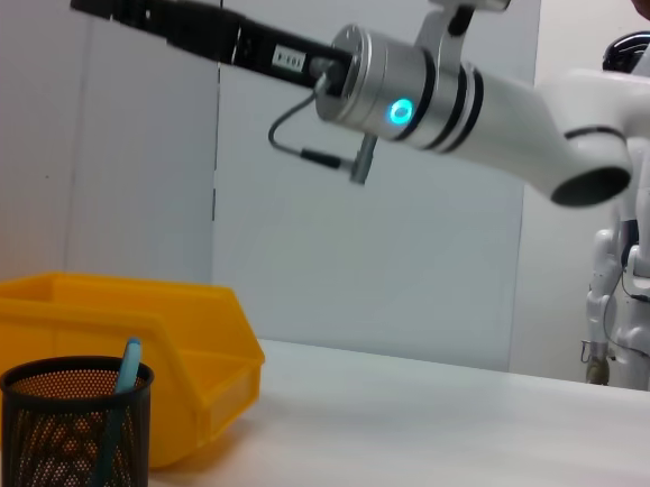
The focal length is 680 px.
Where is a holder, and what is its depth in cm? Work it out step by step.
Location: (74, 443)
Opposite edges: (2, 438), (148, 438)
Span in the image = 148 - 2 = 146 px
True span ≈ 7.4 cm
Depth = focal length × true span / span in the image = 680 × 7.4 / 146 = 34.5 cm
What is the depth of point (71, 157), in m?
0.66
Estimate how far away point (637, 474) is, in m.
0.55
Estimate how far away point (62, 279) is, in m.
0.64
